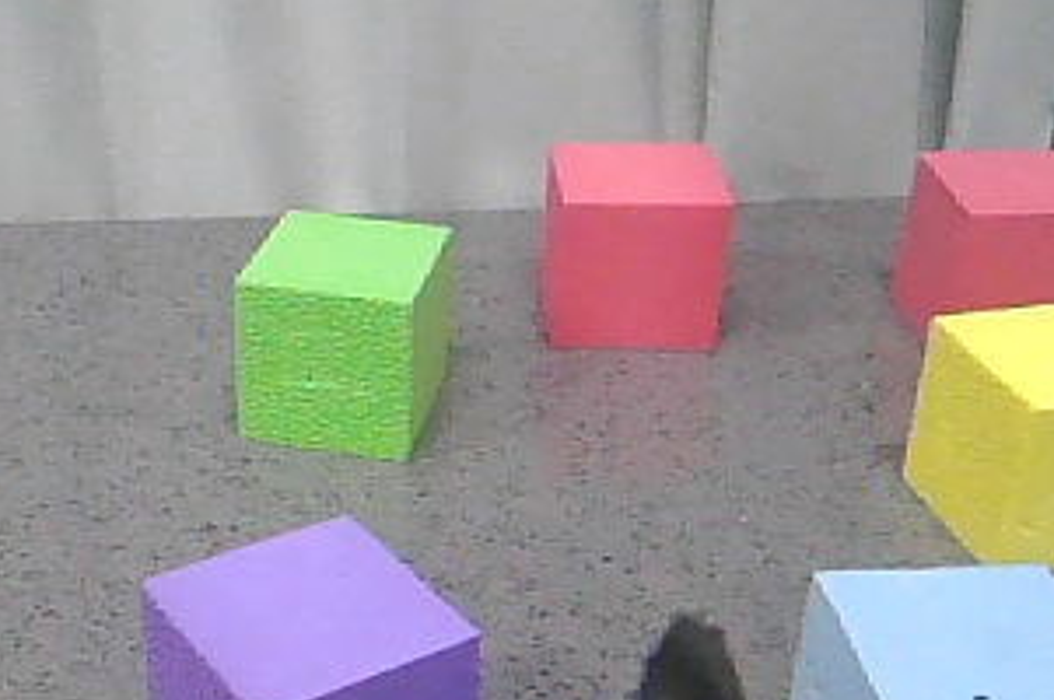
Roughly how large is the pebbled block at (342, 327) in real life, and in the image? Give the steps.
Actual span ≈ 8.0 cm
Endpoints: (331, 448), (353, 218)
Apparent span = √((353 − 331)² + (448 − 218)²) = 231 px
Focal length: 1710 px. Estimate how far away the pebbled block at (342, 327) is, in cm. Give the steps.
Distance = focal length × actual span ÷ apparent span = 1710 × 8.0 ÷ 231 = 59.2 cm
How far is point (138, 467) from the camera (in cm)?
57.4
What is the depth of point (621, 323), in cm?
64.0
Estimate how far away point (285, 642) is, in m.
0.395
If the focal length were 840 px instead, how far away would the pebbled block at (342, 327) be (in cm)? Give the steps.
Distance = focal length × actual span ÷ apparent span = 840 × 8.0 ÷ 231 = 29.1 cm
